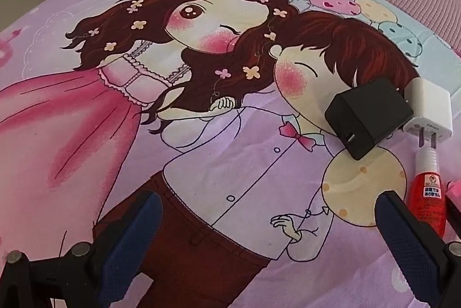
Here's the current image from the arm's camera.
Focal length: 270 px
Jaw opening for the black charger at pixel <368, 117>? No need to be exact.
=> 0.04 m
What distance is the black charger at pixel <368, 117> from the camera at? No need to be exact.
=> 0.16 m
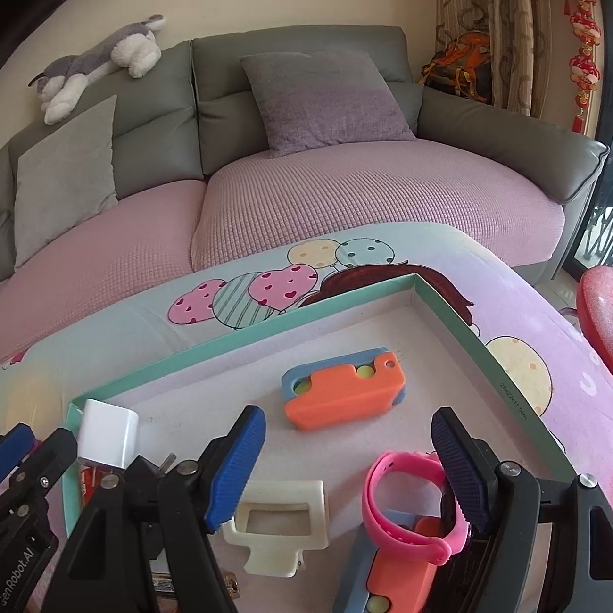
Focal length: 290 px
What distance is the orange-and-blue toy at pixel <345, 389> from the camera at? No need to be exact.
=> 0.16 m
